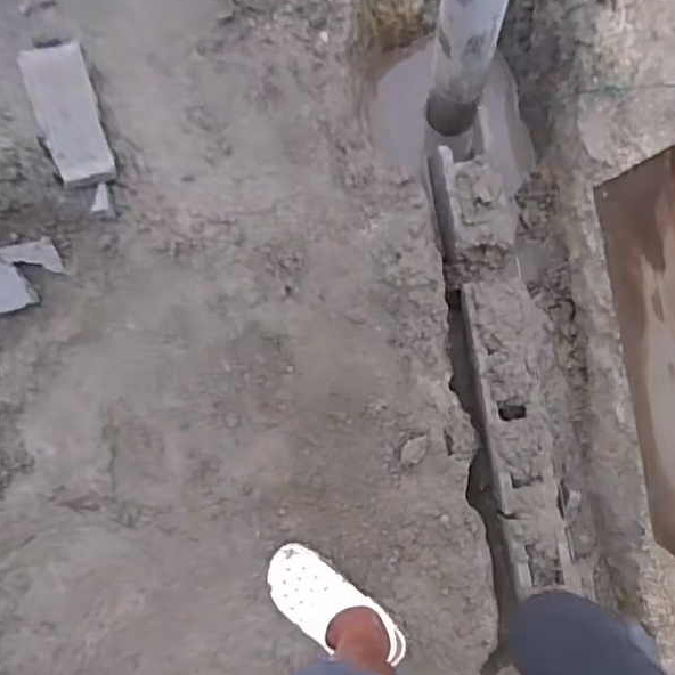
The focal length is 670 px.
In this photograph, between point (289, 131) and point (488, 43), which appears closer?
point (488, 43)

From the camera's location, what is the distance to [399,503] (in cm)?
109.9

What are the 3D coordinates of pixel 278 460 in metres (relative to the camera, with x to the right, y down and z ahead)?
(-0.088, 0.210, 1.112)

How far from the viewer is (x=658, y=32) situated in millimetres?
1098

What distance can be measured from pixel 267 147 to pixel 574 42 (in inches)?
20.76

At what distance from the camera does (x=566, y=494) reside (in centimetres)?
119.8

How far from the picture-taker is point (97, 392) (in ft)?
3.786

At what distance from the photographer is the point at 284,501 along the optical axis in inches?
43.71

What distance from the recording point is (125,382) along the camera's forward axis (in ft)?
3.790

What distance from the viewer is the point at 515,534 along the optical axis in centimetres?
109.4

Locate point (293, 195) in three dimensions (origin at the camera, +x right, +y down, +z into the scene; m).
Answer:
(-0.058, -0.218, 1.169)

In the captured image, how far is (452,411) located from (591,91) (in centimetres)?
56.6

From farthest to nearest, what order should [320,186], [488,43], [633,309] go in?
[320,186]
[488,43]
[633,309]

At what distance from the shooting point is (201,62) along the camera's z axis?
1178mm

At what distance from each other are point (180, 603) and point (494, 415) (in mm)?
616

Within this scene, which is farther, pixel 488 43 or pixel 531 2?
pixel 531 2

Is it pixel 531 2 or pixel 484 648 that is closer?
pixel 484 648

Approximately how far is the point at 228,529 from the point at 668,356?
769 millimetres

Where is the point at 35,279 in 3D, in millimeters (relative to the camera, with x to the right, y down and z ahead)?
(-460, -74, 1171)

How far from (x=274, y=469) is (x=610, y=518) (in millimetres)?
625

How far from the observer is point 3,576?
1.108 metres

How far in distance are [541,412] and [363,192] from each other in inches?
18.51

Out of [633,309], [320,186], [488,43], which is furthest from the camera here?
[320,186]
